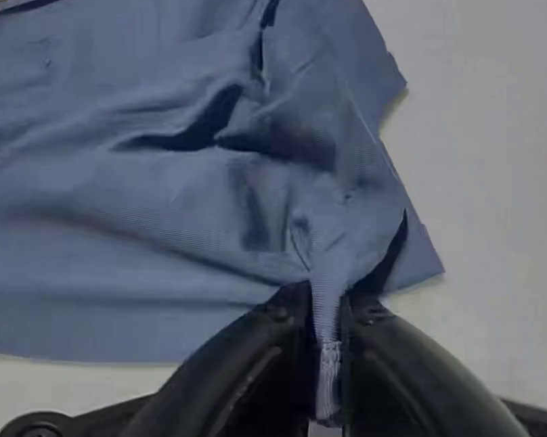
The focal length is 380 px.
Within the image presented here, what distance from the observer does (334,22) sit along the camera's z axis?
0.175m

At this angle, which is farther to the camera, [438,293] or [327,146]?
[327,146]

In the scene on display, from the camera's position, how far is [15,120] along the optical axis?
0.183 meters

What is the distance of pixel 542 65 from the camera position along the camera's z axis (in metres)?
0.148

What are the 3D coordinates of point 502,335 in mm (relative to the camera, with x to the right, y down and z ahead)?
(74, 44, 113)

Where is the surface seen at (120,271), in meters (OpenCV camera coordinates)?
(-0.058, 0.022, 0.142)

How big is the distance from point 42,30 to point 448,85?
0.271 metres

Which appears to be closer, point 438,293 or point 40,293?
point 438,293

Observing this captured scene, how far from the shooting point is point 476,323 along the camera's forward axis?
0.116 meters

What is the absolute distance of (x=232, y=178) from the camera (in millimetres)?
143

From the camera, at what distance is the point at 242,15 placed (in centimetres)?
19.0

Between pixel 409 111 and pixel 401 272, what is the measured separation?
0.072 meters

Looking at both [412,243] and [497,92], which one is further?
[497,92]

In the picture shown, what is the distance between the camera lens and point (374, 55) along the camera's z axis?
165mm

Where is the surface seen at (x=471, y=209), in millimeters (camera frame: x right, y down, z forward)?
(73, -1, 131)

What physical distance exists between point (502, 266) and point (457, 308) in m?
0.023

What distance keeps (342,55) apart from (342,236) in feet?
0.289

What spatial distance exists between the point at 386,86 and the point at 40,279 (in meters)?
0.170

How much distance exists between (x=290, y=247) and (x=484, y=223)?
0.072m

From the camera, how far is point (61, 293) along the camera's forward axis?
0.472ft

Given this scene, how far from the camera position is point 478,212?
0.130m
